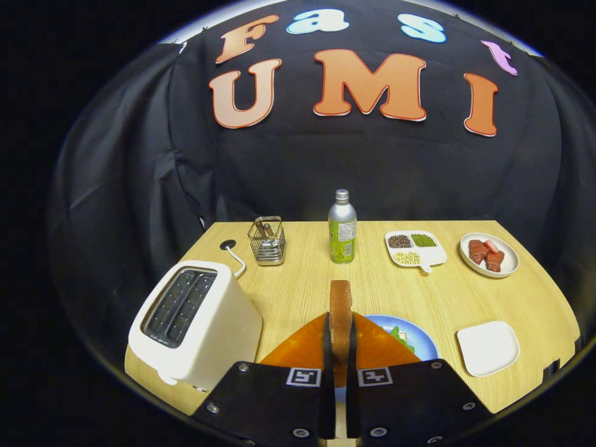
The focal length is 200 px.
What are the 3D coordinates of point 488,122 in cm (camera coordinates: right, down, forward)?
(62.6, -43.5, 37.9)

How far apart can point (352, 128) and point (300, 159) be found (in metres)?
0.218

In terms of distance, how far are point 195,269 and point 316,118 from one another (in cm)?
59.8

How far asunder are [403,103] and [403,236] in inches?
19.27

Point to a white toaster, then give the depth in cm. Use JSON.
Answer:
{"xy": [195, 323], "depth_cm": 18.0}

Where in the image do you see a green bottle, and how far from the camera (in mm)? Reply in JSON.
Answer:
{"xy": [342, 227], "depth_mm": 430}

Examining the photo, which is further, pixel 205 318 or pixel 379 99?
pixel 379 99

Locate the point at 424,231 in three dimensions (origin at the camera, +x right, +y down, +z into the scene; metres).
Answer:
(0.384, 0.027, 0.537)

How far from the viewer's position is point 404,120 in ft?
1.642

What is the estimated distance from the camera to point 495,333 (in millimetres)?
183

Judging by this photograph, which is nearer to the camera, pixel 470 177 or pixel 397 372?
pixel 397 372

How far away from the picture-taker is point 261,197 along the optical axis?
2.744 feet

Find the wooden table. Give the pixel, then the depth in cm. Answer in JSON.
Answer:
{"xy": [298, 285], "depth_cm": 43.5}

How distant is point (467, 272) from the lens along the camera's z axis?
367mm

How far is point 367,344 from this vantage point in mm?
86

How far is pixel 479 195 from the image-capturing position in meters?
0.546

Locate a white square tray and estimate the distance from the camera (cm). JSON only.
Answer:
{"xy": [488, 347], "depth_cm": 16.5}

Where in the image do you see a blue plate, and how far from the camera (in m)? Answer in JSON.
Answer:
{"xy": [419, 338], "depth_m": 0.238}

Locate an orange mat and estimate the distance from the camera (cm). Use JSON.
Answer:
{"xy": [304, 347], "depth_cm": 9.0}

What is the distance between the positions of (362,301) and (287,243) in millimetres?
298

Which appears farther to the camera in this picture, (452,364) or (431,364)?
(452,364)

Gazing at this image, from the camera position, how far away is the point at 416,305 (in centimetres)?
32.8

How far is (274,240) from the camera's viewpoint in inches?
19.23
